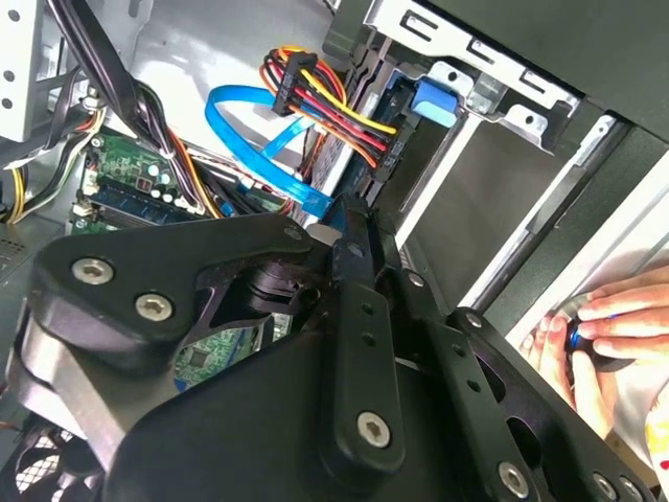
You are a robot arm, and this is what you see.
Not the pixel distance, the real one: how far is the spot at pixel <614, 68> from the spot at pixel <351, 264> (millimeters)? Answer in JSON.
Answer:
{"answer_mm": 113}
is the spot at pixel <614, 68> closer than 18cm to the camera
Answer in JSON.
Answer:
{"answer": true}
